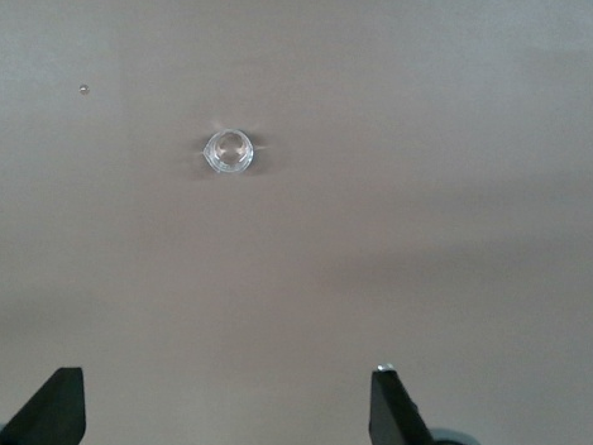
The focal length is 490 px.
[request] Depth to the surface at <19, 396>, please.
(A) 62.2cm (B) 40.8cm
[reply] (A)
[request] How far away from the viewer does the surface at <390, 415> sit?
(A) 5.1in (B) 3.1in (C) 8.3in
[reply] (A)
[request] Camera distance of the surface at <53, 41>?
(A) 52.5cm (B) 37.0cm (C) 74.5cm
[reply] (A)
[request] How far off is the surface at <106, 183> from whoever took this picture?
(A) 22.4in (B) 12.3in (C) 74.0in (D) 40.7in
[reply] (A)
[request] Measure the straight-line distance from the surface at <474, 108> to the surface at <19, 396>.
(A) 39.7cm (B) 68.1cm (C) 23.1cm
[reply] (B)
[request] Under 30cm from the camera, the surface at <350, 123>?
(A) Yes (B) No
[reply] (B)
